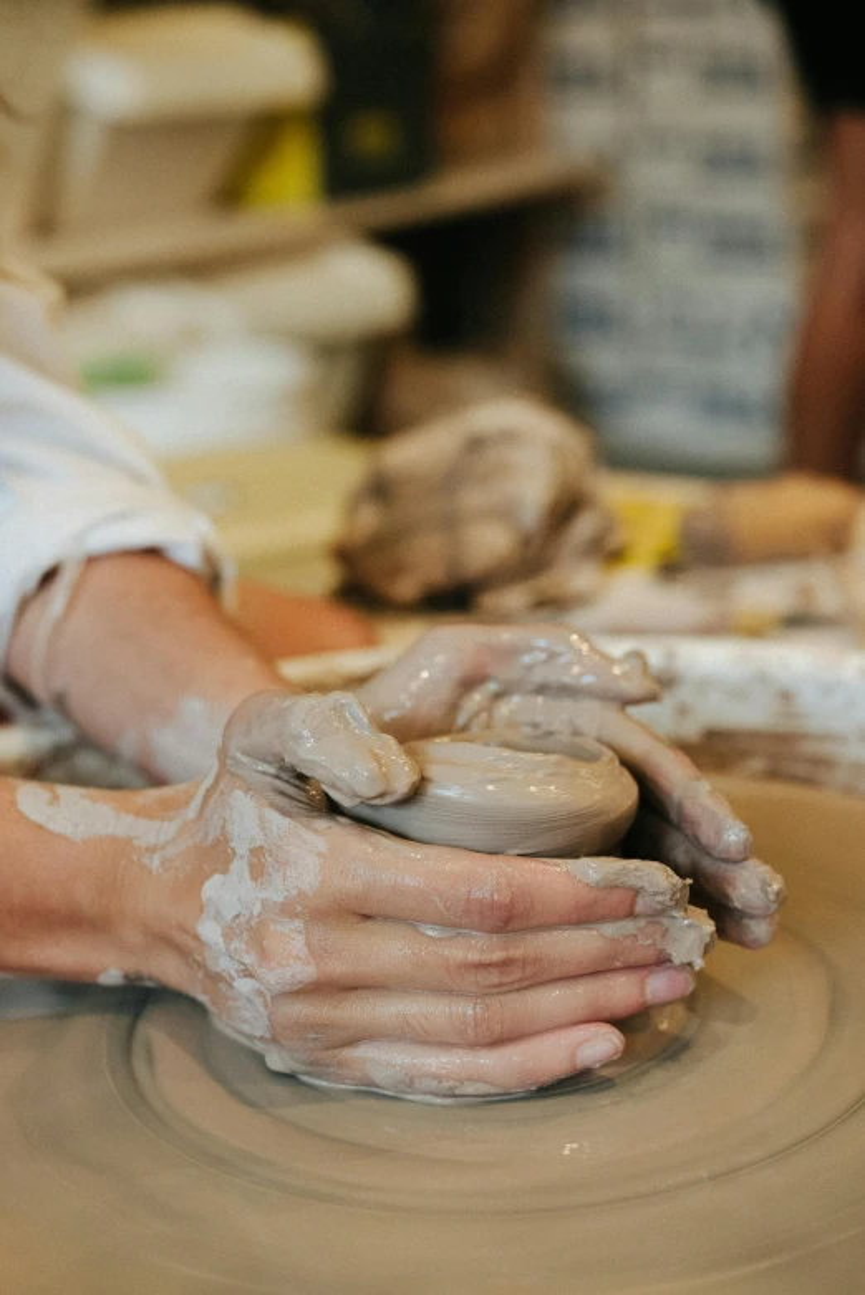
* **the wet clay near [511, 800] len (mm):** 95
* **estimated depth of the wet clay near [511, 800] (mm):** 793
